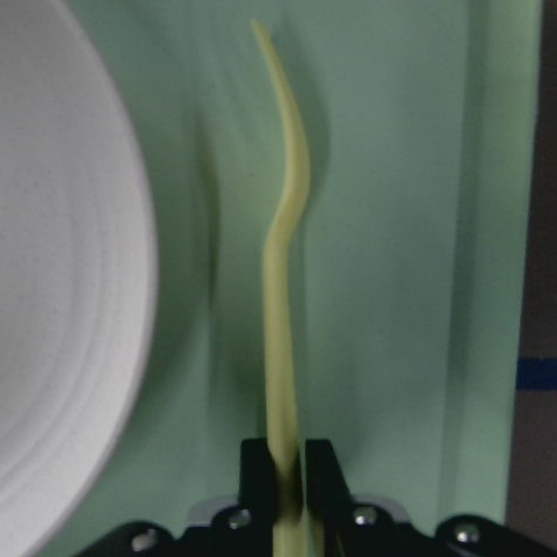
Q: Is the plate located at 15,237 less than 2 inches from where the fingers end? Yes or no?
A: no
